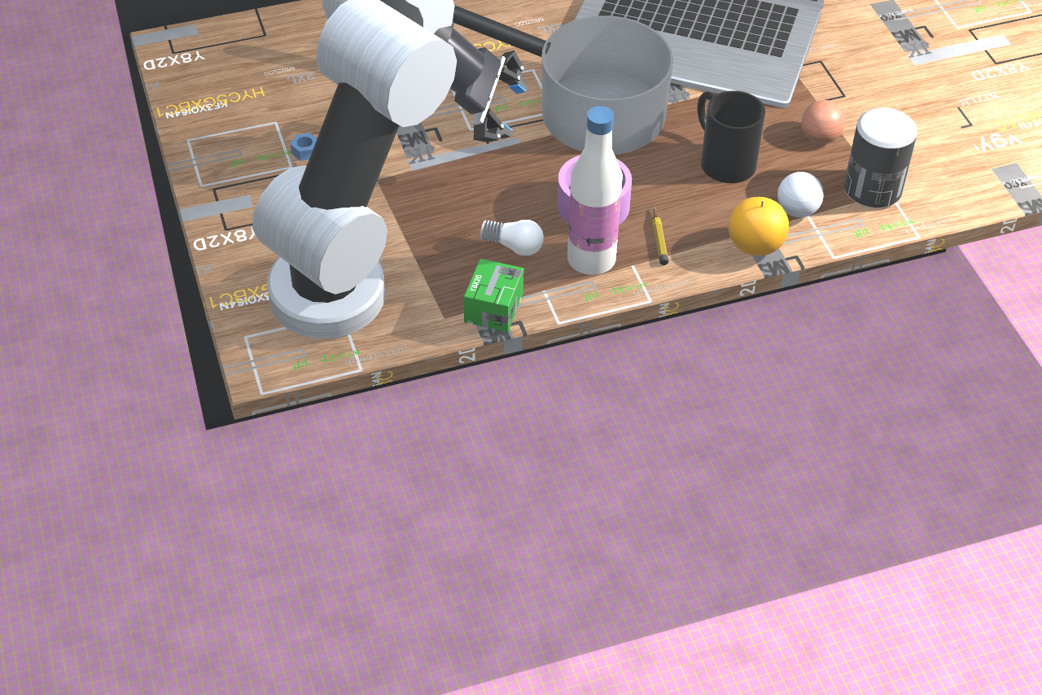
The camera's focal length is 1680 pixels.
how far the bottle at pixel (595, 198) from the pencil at pixel (659, 238)
Use m.
Approximately 0.16 m.
how far the ball at pixel (800, 194) from the pot at pixel (595, 72)
Use m.
Approximately 0.37 m.
At what distance from the camera does the ball at pixel (800, 194) appear (m)?
Approximately 2.07 m.
Let me know whether the bottle at pixel (595, 198) exceeds 0.09 m in width.
No.
What gripper opening do I need for the ball at pixel (800, 194) (m)?
Approximately 0.05 m.
Depth comparison between the pot at pixel (595, 72) and the bottle at pixel (595, 198): which is farther?
The pot.
